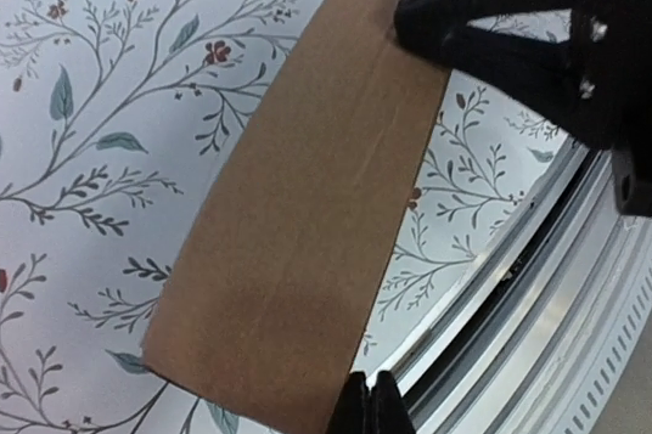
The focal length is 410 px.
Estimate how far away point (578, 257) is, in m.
0.27
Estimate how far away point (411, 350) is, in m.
0.21
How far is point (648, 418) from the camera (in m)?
0.26
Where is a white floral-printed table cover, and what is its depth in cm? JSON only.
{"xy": [147, 12], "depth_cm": 20.0}
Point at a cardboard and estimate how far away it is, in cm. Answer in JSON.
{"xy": [260, 319], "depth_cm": 9.5}
